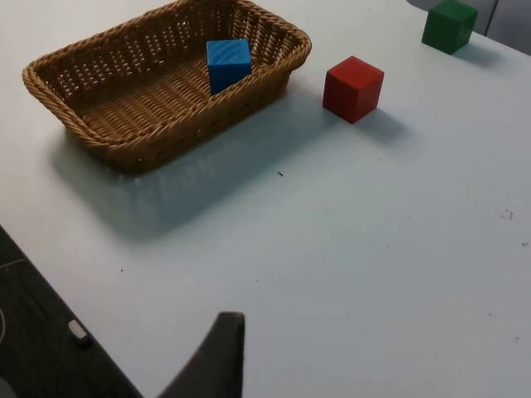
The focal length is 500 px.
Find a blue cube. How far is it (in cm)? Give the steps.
Pixel: (228, 65)
Opposite edges: (208, 67), (252, 63)
Apparent size = √((252 - 208)² + (67 - 63)²) = 44 px
Physical size ≈ 5.0 cm
Distance = focal length · physical size / apparent size = 500 · 5.0 / 44 = 56.8 cm
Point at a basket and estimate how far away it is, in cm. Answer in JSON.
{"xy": [208, 103], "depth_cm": 52.8}
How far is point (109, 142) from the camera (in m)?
0.483
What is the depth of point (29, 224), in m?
0.498
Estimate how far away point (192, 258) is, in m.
0.474
